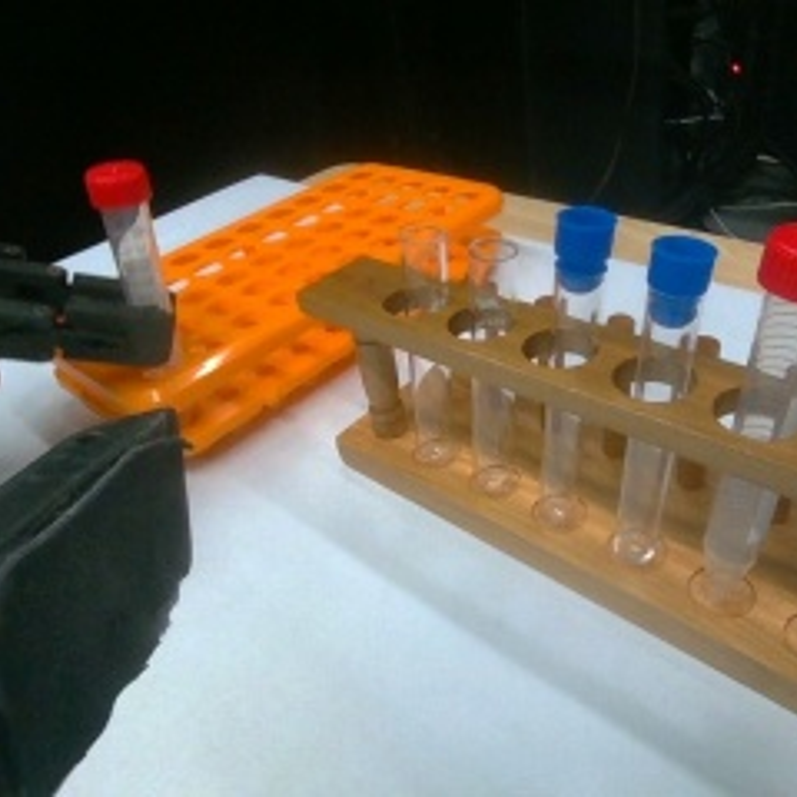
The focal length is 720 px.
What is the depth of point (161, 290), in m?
0.285
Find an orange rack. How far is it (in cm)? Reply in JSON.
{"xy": [257, 350], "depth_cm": 31.9}
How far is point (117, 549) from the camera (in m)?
0.074
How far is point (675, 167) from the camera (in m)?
1.723
